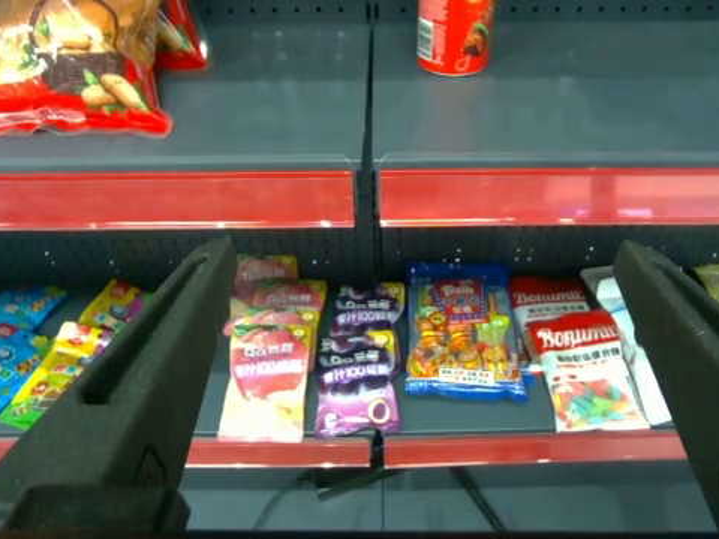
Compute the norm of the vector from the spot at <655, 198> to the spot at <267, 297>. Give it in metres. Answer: 0.564 m
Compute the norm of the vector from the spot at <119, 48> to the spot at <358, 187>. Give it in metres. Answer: 0.214 m
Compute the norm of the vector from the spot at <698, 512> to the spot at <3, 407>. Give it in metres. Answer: 1.165 m
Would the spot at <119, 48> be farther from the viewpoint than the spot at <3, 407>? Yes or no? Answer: no
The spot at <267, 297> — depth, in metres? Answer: 0.766 m
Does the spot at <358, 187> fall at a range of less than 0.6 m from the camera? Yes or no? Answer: yes
